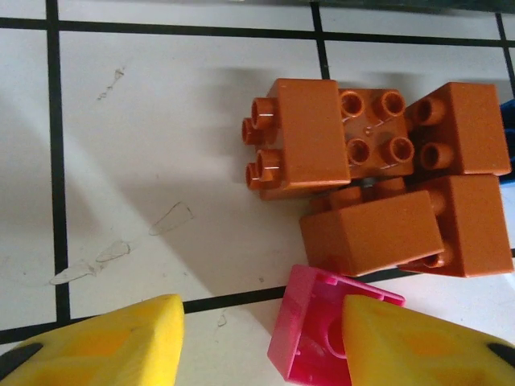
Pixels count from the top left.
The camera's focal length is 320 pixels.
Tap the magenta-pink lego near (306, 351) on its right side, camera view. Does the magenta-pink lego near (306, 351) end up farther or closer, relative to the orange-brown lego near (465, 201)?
Farther
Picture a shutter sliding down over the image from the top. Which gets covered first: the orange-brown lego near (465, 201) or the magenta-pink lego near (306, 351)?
The orange-brown lego
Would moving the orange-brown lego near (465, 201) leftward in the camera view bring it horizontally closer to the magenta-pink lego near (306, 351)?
Yes
